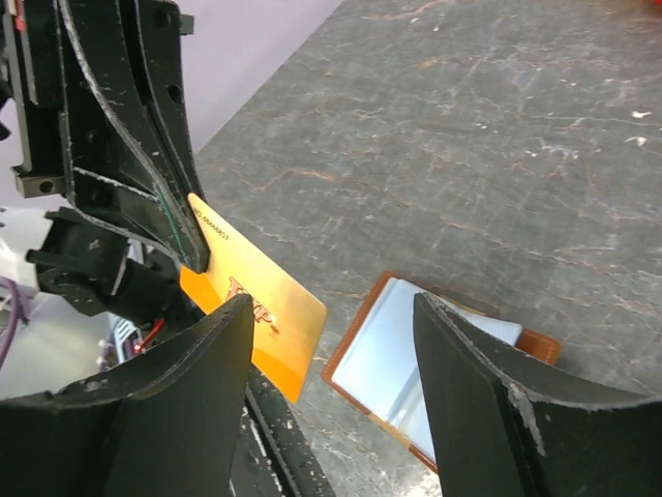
The estimated depth of the surface at column 465, row 66 from the camera is 45.4 cm.
The estimated depth of the surface at column 495, row 330 from the camera is 27.2 cm.
The estimated depth of the surface at column 325, row 272 from the camera is 41.9 cm.
The estimated depth of the surface at column 340, row 117 from the camera is 53.0 cm.
The estimated depth of the surface at column 490, row 186 from the camera is 36.5 cm.
